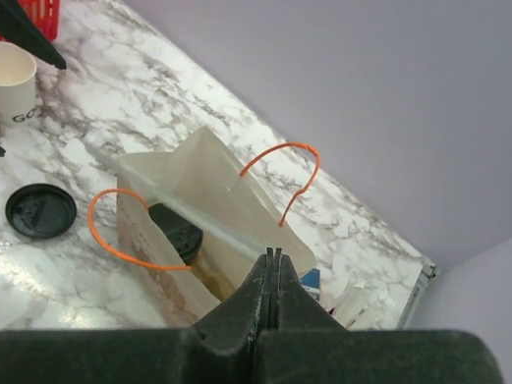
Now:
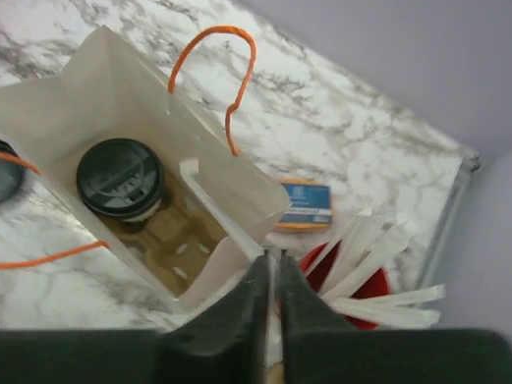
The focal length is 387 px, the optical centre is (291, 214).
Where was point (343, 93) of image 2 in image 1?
[335, 199]
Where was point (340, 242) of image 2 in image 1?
[334, 308]
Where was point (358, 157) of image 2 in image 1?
[342, 251]
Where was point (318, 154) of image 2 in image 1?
[311, 244]
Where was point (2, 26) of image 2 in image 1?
[79, 103]
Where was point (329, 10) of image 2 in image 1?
[333, 137]
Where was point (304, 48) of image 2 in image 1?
[307, 160]
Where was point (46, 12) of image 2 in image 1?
[115, 99]
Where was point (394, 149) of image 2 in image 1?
[371, 249]
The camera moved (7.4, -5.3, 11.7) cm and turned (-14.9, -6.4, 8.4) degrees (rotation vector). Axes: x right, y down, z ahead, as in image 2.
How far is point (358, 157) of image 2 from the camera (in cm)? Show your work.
Match in image 1: (342, 251)
Lens distortion: small
With the camera's turn undone = (342, 251) rotated by (14.9, 6.4, -8.4) degrees = (385, 138)
Shift in x = 385 - 358 = 27 px
Pixels from centre = 385 - 291 = 94 px
Depth = (focal length * move right - pixels from centre * move ahead) / shift = (387 * 7.4 - 94 * 11.7) / 27 = (2863.8 - 1099.8) / 27 = 1764 / 27 = 65.3 cm
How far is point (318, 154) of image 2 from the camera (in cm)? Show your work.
Match in image 1: (311, 244)
Lens distortion: small
With the camera's turn undone = (311, 244) rotated by (14.9, 6.4, -8.4) degrees = (352, 136)
Shift in x = 352 - 318 = 34 px
Pixels from centre = 352 - 291 = 61 px
Depth = (focal length * move right - pixels from centre * move ahead) / shift = (387 * 7.4 - 61 * 11.7) / 34 = (2863.8 - 713.7) / 34 = 2150.1 / 34 = 63.2 cm
